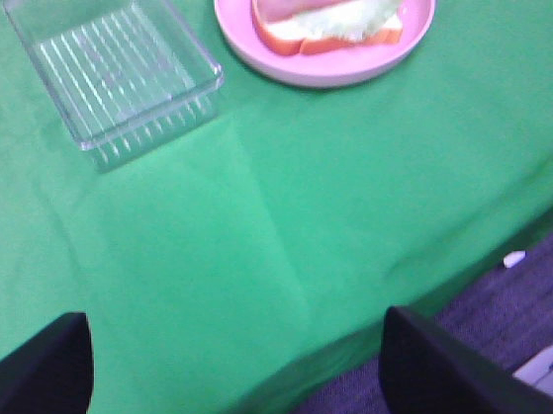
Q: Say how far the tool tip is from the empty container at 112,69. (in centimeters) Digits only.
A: 41.4
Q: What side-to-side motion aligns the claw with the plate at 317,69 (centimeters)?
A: 8.3 right
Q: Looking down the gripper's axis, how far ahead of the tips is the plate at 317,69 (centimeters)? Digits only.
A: 37.9
